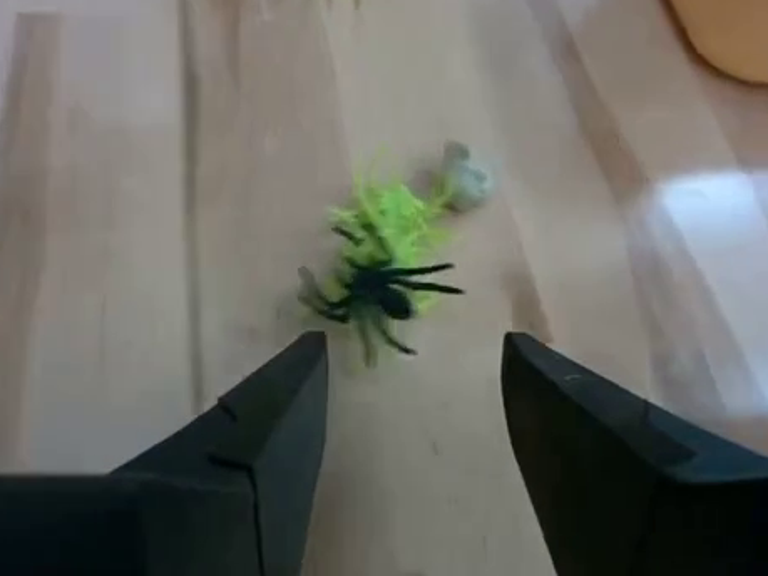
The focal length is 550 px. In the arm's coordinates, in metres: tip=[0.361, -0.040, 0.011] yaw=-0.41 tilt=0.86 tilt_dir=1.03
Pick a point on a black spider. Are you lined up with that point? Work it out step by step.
Black spider: at (375, 300)
Going straight down, the gripper lands at: (408, 387)
Offset right in the image ≈ -0.008 m
Offset up in the image ≈ 0.019 m
Image right, in the arm's axes = (cos(yaw), sin(yaw)) = (cos(-0.41), sin(-0.41)) = (0.917, -0.399)
Image up, in the arm's axes = (-sin(yaw), cos(yaw)) = (0.399, 0.917)
Move = offset right * image right + offset up * image up = -0.008 * (0.917, -0.399) + 0.019 * (0.399, 0.917) = (0.000, 0.021) m
Goal = tip + move = (0.361, -0.040) + (0.000, 0.021) = (0.361, -0.019) m
Distance to move = sqrt(0.000^2 + 0.021^2) = 0.021 m
Lined up (within 0.02 m)? 0.021 >= 0.02, so no
